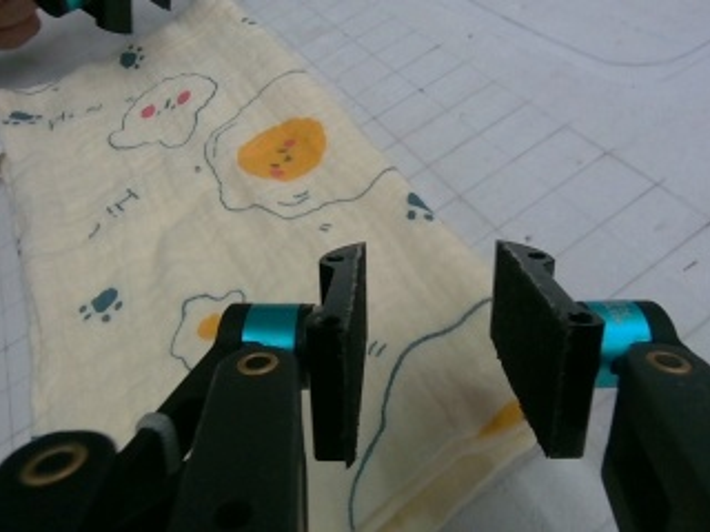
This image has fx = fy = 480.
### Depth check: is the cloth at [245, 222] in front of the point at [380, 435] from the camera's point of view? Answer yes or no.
No.

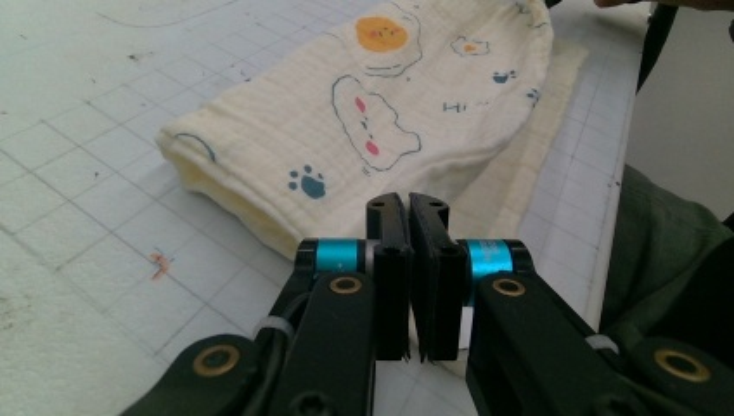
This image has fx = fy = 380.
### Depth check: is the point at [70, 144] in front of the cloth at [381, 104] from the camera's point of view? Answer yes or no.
Yes.

